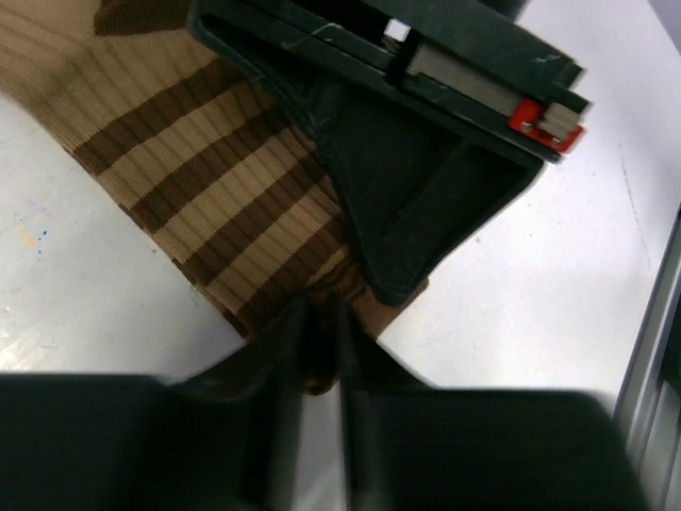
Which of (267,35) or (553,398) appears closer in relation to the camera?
(553,398)

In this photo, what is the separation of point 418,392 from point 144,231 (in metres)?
0.13

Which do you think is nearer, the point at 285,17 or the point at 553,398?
the point at 553,398

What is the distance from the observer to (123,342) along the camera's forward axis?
0.13 metres

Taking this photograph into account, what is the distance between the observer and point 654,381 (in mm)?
270

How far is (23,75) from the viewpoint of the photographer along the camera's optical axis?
0.13 metres

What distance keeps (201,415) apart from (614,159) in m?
0.36

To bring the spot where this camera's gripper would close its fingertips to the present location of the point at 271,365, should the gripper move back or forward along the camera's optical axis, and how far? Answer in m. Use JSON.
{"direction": "back", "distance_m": 0.064}

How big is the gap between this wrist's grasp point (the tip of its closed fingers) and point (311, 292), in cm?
1.2

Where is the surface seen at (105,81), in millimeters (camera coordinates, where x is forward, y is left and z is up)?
(137, 78, 59)

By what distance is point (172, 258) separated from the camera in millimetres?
138

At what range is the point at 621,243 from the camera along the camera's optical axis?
292mm

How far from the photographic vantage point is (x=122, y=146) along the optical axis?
5.37 inches

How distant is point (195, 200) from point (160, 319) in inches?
1.64

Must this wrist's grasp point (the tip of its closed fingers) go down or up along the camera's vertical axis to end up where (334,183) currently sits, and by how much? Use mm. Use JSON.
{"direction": "up", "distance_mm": 41}

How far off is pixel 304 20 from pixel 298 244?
0.08m

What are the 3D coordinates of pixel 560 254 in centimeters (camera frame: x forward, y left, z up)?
(25.2, -13.5, 0.2)

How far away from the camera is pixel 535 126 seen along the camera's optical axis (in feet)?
0.34

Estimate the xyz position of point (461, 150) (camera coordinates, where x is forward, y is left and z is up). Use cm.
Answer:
(12.1, -3.6, 3.1)

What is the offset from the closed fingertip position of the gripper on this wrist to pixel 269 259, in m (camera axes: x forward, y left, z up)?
(0.001, 0.019, 0.017)

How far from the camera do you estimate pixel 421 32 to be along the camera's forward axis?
8.8 centimetres

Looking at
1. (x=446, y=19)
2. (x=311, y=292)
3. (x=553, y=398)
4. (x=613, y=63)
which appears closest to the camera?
(x=553, y=398)

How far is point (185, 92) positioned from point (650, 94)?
0.41 m

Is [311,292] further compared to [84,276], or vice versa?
[311,292]

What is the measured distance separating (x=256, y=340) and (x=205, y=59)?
0.11m

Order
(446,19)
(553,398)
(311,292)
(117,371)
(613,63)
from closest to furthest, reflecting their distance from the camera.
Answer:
(553,398) → (446,19) → (117,371) → (311,292) → (613,63)

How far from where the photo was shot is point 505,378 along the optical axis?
0.21 meters
